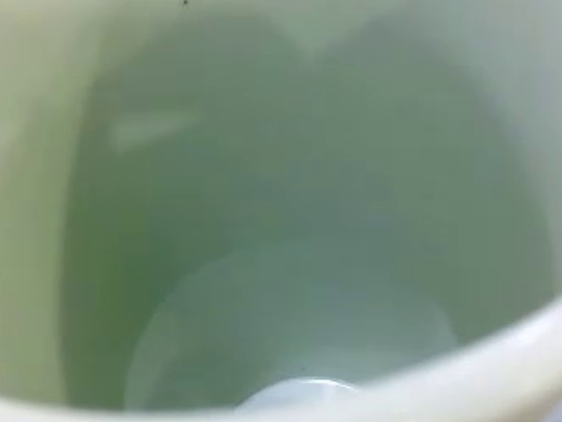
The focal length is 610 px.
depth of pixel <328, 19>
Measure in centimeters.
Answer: 11.4 centimeters
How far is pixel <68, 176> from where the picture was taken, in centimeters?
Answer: 11.9 centimeters
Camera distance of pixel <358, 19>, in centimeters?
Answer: 11.1 centimeters
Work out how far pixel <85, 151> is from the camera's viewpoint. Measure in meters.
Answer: 0.120 meters
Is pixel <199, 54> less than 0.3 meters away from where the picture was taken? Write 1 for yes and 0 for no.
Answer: 1
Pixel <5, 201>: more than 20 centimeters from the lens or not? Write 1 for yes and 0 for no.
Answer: 0
